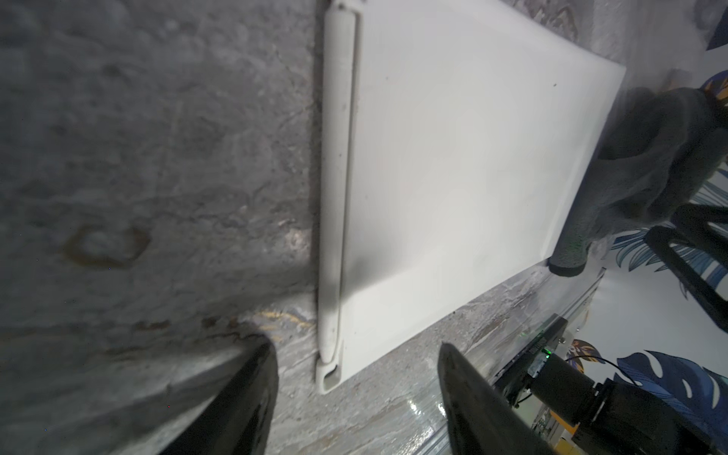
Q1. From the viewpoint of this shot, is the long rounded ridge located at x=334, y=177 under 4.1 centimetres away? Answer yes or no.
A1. No

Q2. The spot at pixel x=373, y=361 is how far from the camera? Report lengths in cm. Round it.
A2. Approx. 14 centimetres

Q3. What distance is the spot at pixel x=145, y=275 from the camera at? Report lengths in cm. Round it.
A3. Approx. 7 centimetres

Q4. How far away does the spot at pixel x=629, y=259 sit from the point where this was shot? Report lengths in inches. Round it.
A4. Approx. 20 inches

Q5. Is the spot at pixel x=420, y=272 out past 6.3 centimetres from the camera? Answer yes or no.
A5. Yes

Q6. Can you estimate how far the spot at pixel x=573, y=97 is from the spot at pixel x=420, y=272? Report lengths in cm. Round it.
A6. Approx. 14 centimetres

